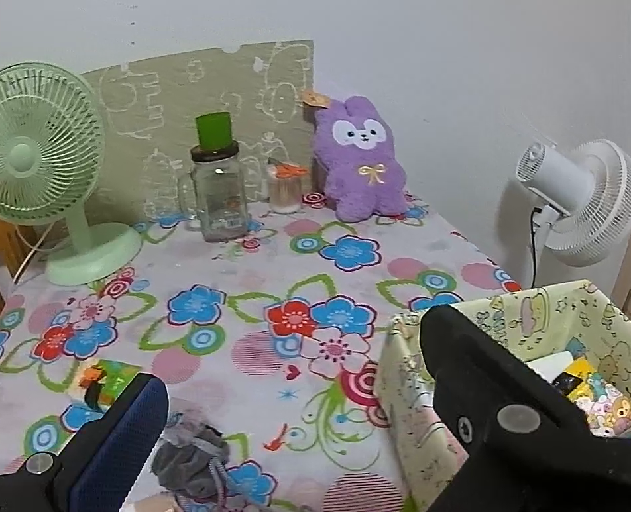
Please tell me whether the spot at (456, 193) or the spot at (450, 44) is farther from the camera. The farther one is the spot at (456, 193).
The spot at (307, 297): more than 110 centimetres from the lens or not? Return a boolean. false
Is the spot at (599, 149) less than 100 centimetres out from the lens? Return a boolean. true
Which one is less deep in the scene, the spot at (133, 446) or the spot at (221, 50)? Looks like the spot at (133, 446).
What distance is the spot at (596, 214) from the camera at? About 66.0 centimetres from the camera.
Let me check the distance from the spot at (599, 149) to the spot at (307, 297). Straight line: 70.4 centimetres.
